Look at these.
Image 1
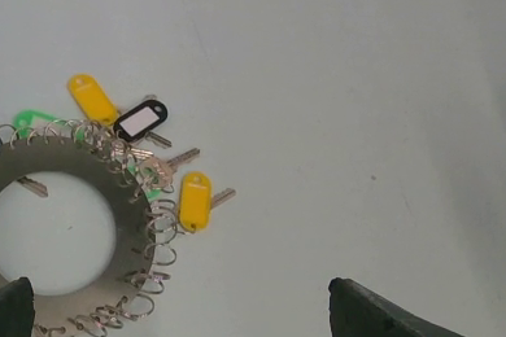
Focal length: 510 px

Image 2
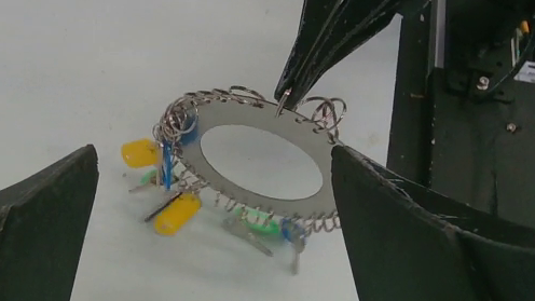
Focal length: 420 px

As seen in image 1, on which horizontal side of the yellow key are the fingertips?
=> Right.
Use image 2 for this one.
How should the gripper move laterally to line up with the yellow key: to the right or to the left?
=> Left.
